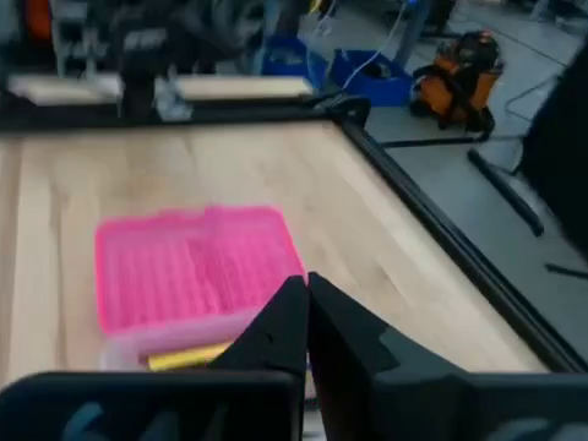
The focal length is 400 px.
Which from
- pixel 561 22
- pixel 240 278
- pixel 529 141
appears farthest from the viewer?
pixel 561 22

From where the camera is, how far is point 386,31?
3.697 metres

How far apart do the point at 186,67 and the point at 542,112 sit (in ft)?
8.773

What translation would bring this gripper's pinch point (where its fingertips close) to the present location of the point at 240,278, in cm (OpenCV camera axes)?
(-6.3, 4.7, 33.6)

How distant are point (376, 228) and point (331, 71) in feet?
8.437

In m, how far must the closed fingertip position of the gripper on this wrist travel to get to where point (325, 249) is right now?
0.410

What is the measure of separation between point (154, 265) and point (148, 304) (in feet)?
0.165

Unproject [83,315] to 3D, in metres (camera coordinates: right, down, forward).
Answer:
(-0.209, 0.094, 0.378)

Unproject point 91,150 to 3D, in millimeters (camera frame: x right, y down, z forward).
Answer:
(-296, -103, 558)

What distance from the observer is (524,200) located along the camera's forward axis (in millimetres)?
2410

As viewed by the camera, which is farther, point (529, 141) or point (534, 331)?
point (529, 141)

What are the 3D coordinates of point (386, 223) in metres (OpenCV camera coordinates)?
(0.131, 0.004, 0.582)

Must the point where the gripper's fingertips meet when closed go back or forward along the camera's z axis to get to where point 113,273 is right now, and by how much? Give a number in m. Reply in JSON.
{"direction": "forward", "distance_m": 0.297}

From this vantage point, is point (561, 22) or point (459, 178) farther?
point (561, 22)

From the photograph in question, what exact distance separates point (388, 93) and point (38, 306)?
9.073 feet

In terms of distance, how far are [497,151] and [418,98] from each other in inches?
25.58

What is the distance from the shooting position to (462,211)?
2198 mm

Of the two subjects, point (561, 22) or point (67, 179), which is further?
point (561, 22)

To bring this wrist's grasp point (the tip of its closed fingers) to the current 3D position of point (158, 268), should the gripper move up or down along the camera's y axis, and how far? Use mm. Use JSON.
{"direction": "down", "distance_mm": 34}

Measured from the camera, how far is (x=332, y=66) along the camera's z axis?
9.500ft

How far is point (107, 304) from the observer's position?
37.9 cm

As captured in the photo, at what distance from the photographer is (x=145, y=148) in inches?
23.13

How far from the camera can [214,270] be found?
17.56 inches

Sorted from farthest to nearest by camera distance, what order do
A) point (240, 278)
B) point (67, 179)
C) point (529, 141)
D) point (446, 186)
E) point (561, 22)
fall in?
1. point (561, 22)
2. point (529, 141)
3. point (446, 186)
4. point (67, 179)
5. point (240, 278)

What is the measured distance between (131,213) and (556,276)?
2.096 metres

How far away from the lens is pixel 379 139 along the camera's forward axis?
256.1cm

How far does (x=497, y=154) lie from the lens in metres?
2.758
